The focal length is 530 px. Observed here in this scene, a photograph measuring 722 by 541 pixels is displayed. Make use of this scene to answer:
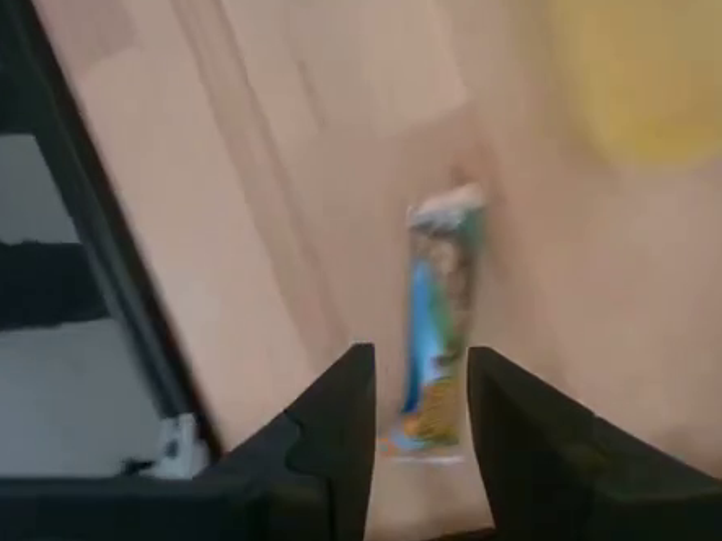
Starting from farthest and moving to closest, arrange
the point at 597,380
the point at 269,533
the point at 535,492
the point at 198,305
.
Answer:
the point at 198,305 → the point at 597,380 → the point at 535,492 → the point at 269,533

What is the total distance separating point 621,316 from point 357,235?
13.3 cm

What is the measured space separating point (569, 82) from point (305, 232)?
14.3 cm

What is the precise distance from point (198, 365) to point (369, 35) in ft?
0.665

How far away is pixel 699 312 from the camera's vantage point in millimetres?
233

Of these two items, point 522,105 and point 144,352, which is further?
point 144,352

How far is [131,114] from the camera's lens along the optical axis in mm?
284

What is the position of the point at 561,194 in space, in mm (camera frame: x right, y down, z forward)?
(92, -35, 239)

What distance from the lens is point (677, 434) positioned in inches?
9.69

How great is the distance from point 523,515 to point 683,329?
0.203 m

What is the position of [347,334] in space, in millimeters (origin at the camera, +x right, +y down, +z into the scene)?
(-7, 34, 280)

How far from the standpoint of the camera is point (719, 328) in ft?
0.761

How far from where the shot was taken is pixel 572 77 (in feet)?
0.740

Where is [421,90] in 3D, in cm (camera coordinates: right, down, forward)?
(2.8, -8.4, 24.5)

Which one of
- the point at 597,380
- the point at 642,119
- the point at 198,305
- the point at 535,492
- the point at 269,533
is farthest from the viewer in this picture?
the point at 198,305

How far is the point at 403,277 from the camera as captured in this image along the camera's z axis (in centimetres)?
26.6

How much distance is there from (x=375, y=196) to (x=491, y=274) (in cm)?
6.9

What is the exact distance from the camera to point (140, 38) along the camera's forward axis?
27.3cm

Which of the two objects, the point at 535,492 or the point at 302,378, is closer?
the point at 535,492

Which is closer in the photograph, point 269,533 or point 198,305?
point 269,533

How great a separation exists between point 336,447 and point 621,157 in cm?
21.6

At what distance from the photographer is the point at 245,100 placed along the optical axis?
0.875ft

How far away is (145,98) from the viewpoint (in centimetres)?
27.9
